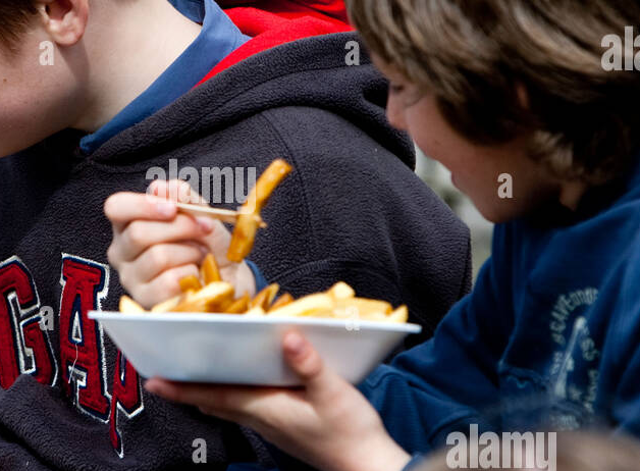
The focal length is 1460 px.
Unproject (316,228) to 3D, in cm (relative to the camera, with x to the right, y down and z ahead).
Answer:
(-1, -1, 207)

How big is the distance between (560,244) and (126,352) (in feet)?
1.76

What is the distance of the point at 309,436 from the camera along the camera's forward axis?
1643 millimetres

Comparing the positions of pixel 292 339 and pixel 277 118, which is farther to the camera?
pixel 277 118

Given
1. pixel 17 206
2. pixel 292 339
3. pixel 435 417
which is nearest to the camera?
pixel 292 339

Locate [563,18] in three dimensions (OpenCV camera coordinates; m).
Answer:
(0.27, -0.25, 1.68)

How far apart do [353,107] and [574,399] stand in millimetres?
662

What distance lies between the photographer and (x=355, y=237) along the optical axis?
2062 mm

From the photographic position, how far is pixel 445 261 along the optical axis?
216cm

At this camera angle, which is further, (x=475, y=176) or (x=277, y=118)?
(x=277, y=118)

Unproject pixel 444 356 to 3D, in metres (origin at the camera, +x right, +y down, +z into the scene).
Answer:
(0.17, 0.17, 2.03)

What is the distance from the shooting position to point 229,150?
2.15 metres

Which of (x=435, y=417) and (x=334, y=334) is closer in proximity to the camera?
(x=334, y=334)

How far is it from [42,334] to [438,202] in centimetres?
66

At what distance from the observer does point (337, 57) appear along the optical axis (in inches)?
89.4

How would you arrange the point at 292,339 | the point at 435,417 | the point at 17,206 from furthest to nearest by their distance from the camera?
the point at 17,206
the point at 435,417
the point at 292,339

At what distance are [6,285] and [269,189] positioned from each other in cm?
77

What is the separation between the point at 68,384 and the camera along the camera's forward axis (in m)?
2.25

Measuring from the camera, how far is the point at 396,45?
1729 millimetres

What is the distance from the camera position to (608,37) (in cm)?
169

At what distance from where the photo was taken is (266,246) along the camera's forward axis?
207 centimetres

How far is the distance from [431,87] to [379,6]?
117mm

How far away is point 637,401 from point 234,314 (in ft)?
1.47
